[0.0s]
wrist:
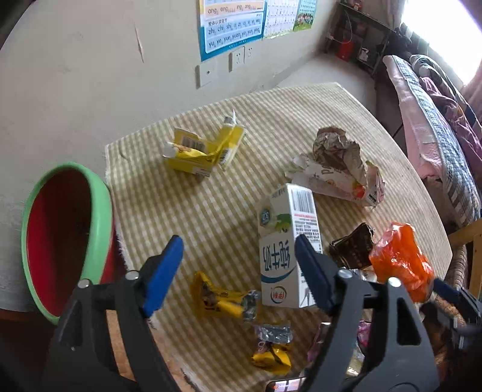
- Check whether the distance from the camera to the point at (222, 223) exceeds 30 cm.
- No
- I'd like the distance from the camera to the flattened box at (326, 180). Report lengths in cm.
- About 19.7 cm.
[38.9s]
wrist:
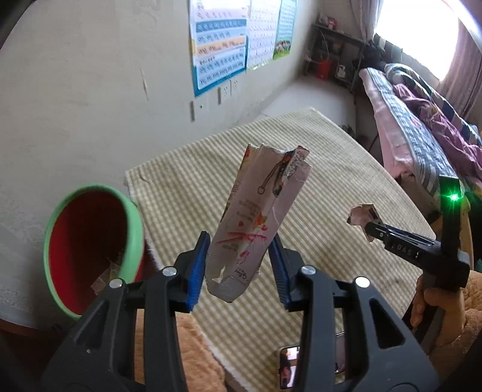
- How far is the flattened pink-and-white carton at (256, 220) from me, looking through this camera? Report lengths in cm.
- Its depth is about 10.0 cm.
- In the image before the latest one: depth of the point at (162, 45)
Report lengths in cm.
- 32.9 cm or so.
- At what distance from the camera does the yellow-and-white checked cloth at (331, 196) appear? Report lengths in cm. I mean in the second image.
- It's roughly 31.9 cm from the lens.
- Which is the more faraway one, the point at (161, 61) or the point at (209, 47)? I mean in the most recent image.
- My answer is the point at (209, 47).
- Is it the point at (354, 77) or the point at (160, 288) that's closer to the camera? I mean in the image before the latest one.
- The point at (160, 288), it seems.
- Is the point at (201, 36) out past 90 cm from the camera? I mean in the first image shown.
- No
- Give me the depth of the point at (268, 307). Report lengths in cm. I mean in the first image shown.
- That's 16.7 cm.
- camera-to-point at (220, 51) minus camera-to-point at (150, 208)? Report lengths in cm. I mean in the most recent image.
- Roughly 29.1 cm farther from the camera.
